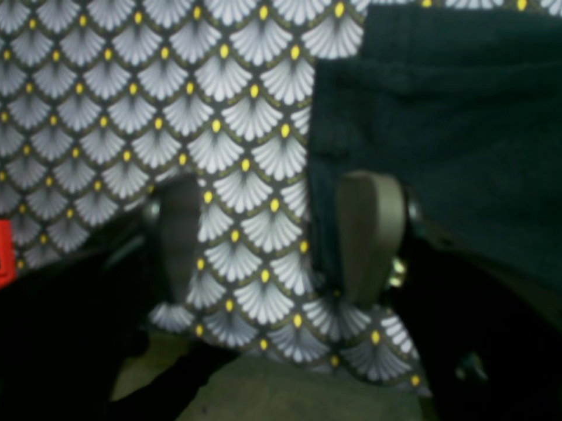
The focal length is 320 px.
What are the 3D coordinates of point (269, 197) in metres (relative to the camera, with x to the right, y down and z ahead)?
(-0.006, -0.007, 0.172)

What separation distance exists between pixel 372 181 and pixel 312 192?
7.7cm

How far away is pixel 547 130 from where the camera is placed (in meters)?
0.139

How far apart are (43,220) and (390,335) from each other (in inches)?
8.85

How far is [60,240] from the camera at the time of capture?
0.203 metres

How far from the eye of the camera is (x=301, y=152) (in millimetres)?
167

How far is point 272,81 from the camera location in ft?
0.553

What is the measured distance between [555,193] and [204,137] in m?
0.169

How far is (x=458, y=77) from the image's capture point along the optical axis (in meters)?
0.147

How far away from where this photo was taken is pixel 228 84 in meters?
0.173

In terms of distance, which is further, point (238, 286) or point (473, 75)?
point (238, 286)

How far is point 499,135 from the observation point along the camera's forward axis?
0.473 feet

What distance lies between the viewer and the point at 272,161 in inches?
6.73

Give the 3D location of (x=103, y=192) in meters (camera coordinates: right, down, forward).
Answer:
(-0.110, -0.011, 0.194)

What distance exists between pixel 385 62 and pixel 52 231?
223 mm

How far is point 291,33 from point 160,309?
0.173 metres

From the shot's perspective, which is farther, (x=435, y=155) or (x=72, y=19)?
(x=72, y=19)

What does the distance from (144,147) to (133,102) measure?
2.8cm

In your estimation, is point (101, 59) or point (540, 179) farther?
point (101, 59)

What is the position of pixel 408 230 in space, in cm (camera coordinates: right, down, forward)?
(3.3, 0.5, 8.2)

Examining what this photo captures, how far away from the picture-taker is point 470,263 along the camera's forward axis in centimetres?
6.7
